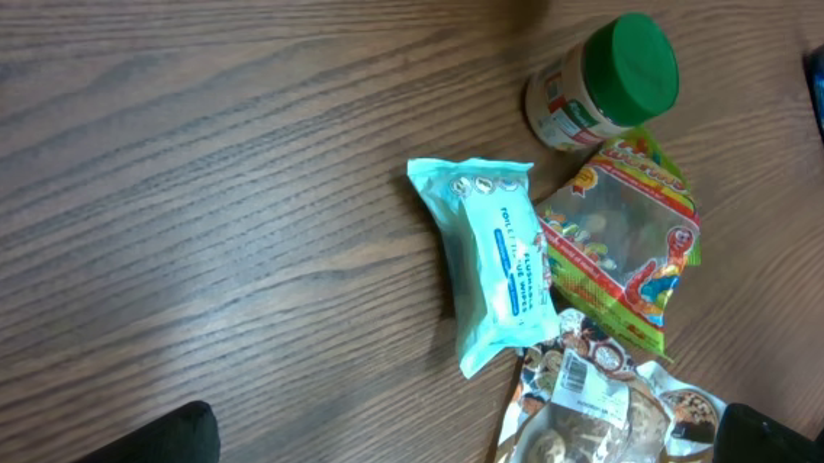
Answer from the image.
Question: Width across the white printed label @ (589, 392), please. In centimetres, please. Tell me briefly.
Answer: 2.8cm

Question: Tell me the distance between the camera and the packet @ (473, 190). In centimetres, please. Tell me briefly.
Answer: It's roughly 26.4cm from the lens.

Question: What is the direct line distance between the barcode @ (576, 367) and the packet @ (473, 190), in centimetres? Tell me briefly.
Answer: Best guess: 13.8cm.

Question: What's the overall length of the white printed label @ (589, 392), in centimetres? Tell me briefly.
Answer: close to 4.7cm

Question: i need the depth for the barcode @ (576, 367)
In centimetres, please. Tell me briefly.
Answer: It's roughly 31.1cm from the lens.

